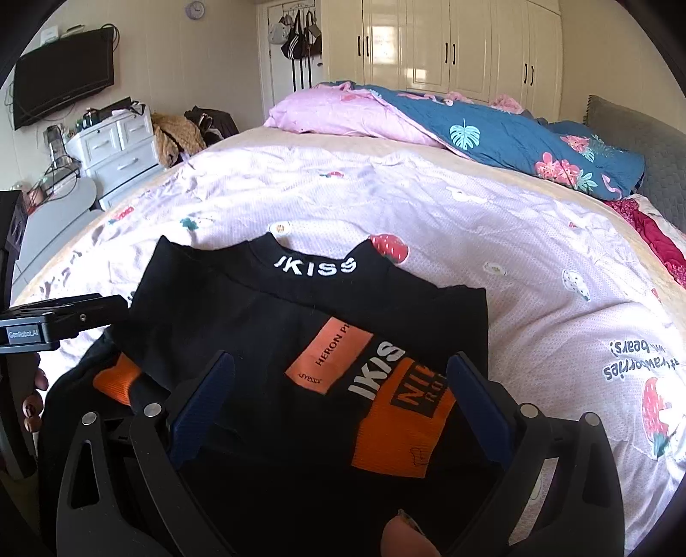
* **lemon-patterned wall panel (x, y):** No lemon-patterned wall panel in this image
* **pink printed bedspread position in the image:** (493, 240)
* **the point at (515, 186) camera depth (inches):** 21.7
* **line length the black sweater at (266, 326) to the point at (424, 357) (inches):** 5.5
